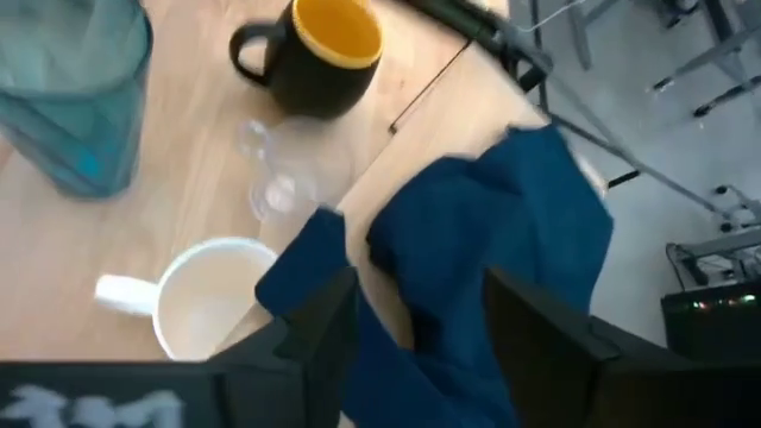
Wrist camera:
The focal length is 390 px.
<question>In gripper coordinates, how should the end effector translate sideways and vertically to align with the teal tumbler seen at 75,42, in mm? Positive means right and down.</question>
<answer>[-160, -70]</answer>
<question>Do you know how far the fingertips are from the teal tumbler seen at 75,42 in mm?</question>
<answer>204</answer>
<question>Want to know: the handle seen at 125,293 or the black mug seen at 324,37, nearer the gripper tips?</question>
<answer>handle</answer>
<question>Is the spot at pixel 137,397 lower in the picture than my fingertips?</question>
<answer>yes</answer>
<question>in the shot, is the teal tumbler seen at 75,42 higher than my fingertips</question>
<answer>yes</answer>
